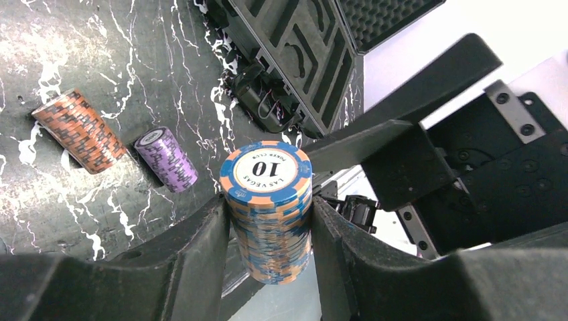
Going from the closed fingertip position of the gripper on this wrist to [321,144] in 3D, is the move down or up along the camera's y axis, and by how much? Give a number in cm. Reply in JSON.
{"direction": "up", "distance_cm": 2.8}

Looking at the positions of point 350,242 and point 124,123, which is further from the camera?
point 124,123

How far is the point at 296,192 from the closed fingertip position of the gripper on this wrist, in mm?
37

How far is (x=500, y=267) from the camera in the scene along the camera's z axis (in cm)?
3.2

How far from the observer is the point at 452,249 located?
0.176m

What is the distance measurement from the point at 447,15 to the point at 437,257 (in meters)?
0.680

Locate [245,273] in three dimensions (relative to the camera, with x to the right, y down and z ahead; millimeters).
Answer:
(-57, 190, 498)

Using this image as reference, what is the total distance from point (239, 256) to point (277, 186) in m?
0.396

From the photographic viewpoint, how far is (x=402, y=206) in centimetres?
18.8

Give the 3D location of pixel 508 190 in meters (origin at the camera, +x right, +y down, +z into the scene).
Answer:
(0.116, 0.014, 0.145)

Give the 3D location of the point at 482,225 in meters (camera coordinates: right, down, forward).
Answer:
(0.113, 0.034, 0.159)

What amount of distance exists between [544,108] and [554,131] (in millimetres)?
18

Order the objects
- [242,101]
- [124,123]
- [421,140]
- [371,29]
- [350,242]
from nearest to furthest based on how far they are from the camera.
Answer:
[350,242]
[421,140]
[124,123]
[242,101]
[371,29]

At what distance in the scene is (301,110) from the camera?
48.6 cm

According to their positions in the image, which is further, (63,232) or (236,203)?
(63,232)

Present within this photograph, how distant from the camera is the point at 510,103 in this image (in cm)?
14.8

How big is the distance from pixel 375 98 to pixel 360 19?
0.269 m

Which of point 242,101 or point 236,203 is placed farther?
point 242,101

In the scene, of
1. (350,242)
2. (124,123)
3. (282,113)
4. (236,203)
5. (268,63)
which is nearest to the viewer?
(350,242)

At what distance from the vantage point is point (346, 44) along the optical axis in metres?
0.582

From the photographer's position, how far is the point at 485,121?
0.160 metres

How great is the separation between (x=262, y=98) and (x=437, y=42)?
1.646ft

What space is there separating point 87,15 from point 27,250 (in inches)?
8.65

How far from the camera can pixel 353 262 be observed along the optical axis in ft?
0.214

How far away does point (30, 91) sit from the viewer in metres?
0.241

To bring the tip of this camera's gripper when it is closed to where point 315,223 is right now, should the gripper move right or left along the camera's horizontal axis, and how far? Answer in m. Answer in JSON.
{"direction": "right", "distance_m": 0.018}

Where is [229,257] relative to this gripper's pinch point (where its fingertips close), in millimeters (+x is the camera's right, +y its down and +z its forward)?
(-17, 19, -38)
